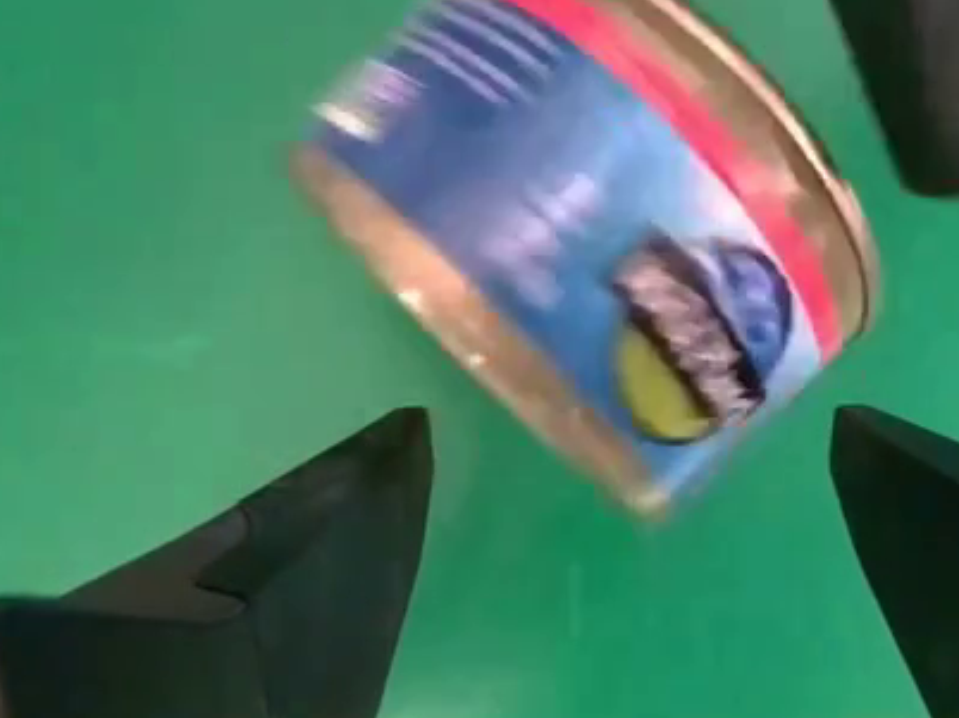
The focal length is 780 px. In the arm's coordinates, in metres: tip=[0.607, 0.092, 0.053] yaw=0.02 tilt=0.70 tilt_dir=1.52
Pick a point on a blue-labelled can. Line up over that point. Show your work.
Blue-labelled can: pixel (580, 232)
Going straight down, the gripper lands at: (642, 437)
Gap right in the picture ≈ -0.011 m
Gap up in the picture ≈ 0.013 m
Picture right, in the arm's axes = (cos(yaw), sin(yaw)) = (cos(0.02), sin(0.02)) = (1.000, 0.020)
Picture up, in the arm's axes = (-sin(yaw), cos(yaw)) = (-0.020, 1.000)
Move = gap right · picture right + gap up · picture up = -0.011 · (1.000, 0.020) + 0.013 · (-0.020, 1.000) = (-0.011, 0.013) m
Goal = tip + move = (0.607, 0.092) + (-0.011, 0.013) = (0.596, 0.105) m
Length of the move = √((-0.011)² + 0.013²) = 0.017 m
Already lined up (within 0.02 m)? 0.017 < 0.02, so yes
